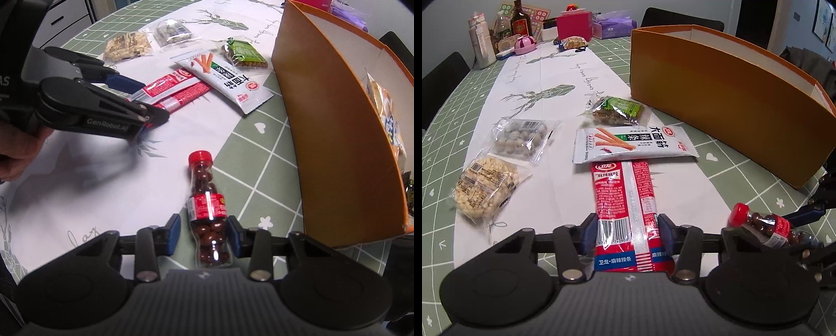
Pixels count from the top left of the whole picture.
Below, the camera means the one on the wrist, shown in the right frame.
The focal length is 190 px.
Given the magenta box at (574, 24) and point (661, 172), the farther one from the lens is the magenta box at (574, 24).
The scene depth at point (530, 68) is 42 cm.
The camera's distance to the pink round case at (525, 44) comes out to 52 cm.
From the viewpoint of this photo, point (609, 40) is 58 cm away.
